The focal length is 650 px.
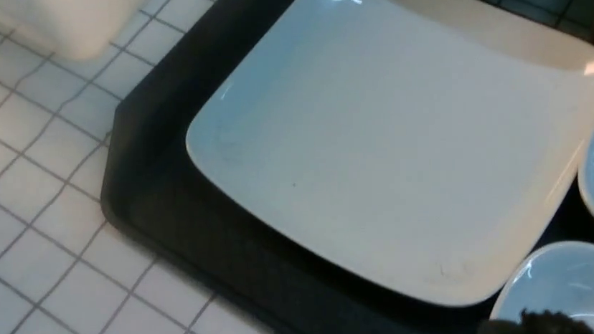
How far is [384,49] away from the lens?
0.52 m

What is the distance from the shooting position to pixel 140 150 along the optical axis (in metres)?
0.46

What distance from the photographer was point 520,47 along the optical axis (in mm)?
509

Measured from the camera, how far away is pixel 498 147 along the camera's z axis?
469mm

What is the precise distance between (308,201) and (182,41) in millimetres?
158

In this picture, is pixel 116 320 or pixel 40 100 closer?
pixel 116 320

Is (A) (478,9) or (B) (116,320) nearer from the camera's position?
(B) (116,320)

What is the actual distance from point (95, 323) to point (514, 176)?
301 millimetres

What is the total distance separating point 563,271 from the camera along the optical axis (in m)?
0.41

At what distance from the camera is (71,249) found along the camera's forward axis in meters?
0.45

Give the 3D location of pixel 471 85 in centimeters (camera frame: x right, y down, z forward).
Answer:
(13.1, -6.1, 49.8)

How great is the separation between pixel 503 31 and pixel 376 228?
0.642ft

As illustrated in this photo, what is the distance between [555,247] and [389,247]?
102 mm

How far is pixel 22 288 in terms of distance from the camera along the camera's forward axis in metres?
0.44

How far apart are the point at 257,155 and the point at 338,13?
0.15m

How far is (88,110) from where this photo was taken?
0.51 metres

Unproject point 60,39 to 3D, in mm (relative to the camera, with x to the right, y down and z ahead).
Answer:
(-183, -99, 507)

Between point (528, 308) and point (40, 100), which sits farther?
point (40, 100)

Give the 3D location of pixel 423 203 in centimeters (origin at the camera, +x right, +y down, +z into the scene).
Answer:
(8.7, 2.5, 45.0)

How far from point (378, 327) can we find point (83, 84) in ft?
1.00

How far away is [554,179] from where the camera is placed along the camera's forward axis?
0.45 metres
